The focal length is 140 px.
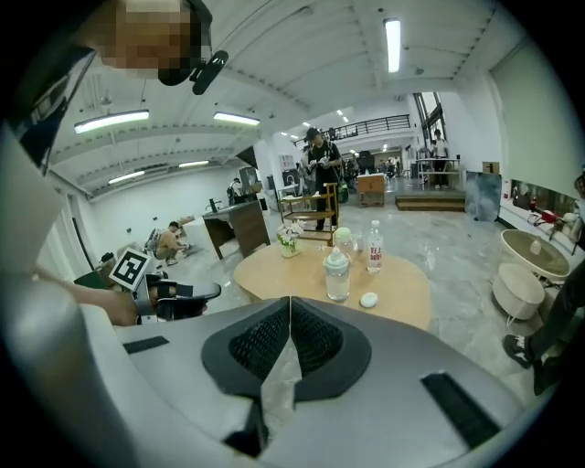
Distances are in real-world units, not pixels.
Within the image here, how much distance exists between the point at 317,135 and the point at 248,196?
401.2 cm

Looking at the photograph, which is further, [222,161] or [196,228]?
[222,161]

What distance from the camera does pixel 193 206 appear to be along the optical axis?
5.04 meters

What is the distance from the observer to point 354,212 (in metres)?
2.92

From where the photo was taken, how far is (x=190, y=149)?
3571 millimetres

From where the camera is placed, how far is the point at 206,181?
206.30 inches

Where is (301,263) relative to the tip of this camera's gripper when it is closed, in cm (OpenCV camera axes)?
(4.8, 12.0, 63.2)

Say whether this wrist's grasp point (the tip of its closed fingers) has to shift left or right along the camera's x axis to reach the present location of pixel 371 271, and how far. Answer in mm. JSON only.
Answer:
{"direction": "right", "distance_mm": 345}

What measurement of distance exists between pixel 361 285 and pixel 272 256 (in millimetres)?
559

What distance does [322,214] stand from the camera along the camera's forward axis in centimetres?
161.0

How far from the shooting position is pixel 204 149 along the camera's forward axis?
3.99 meters

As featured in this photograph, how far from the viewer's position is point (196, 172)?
490.4 centimetres

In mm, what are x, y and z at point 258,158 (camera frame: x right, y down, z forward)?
(-1304, -2704, 4659)

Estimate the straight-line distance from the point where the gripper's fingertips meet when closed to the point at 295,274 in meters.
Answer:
0.57

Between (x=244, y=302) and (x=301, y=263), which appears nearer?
(x=301, y=263)

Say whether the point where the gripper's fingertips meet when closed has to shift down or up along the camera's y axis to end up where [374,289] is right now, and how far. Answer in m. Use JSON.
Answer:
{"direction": "down", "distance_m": 0.162}

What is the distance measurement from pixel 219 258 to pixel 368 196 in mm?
3424

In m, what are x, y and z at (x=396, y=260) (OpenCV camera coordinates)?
(0.486, 0.138, 0.561)

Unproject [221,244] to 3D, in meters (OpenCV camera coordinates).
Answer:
(-1.140, 0.199, 2.041)

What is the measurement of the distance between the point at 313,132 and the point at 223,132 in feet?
10.01

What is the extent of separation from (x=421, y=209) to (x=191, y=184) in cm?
753.7

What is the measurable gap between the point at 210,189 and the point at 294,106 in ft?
15.41

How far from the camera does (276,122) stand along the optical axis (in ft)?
11.34

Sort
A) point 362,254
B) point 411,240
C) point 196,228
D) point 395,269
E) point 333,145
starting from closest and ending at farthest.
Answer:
point 395,269 → point 362,254 → point 411,240 → point 333,145 → point 196,228

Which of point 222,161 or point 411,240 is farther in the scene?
point 222,161

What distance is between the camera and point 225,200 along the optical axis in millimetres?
5794

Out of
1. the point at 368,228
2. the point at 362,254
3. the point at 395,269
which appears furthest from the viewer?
the point at 368,228
